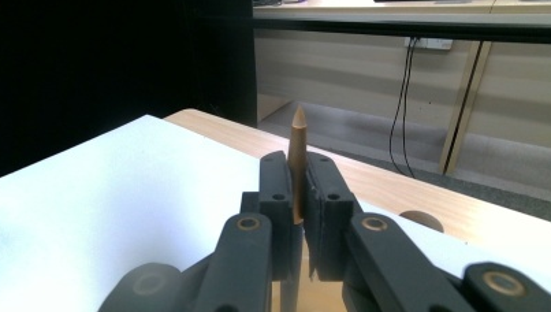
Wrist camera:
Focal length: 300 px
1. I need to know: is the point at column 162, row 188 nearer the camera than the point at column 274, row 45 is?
yep
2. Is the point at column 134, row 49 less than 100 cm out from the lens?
nope
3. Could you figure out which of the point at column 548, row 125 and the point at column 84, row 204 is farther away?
the point at column 548, row 125
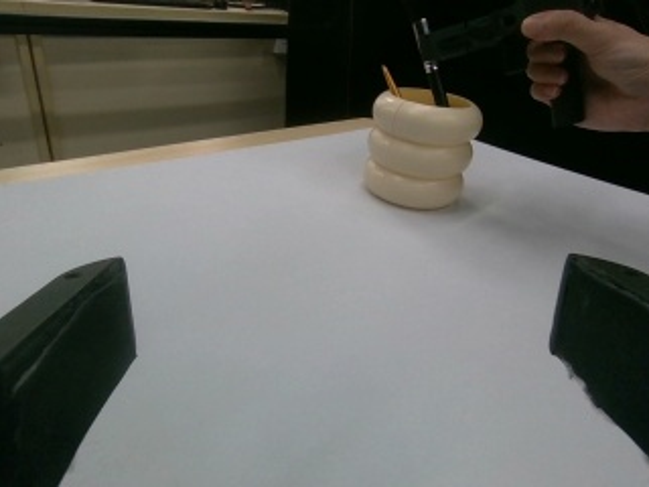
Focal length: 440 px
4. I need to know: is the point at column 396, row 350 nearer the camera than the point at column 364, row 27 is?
yep
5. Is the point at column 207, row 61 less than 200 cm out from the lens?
yep
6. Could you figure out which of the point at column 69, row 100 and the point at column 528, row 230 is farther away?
the point at column 69, row 100
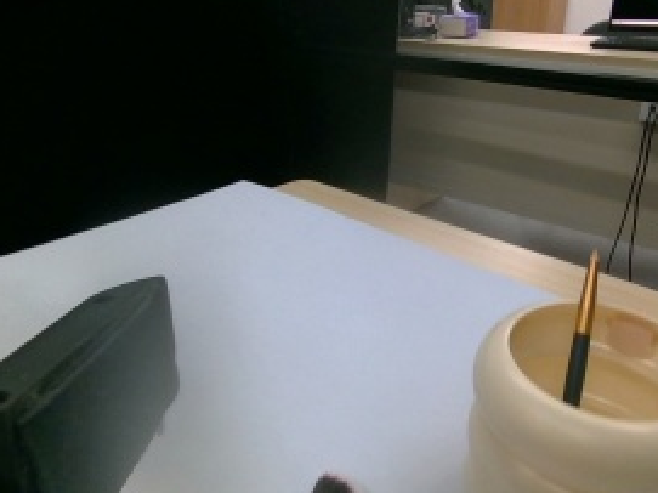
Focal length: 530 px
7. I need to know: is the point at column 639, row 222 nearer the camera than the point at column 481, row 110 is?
yep
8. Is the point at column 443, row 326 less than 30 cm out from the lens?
nope
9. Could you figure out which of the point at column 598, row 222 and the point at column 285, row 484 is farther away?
the point at column 598, row 222
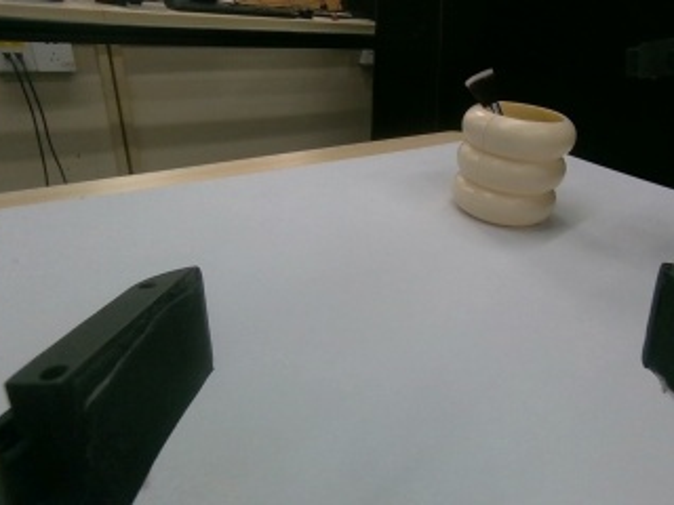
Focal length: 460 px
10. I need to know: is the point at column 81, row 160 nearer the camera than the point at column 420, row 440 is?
nope
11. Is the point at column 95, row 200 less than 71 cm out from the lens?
yep
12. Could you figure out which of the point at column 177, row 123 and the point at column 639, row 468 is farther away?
the point at column 177, row 123
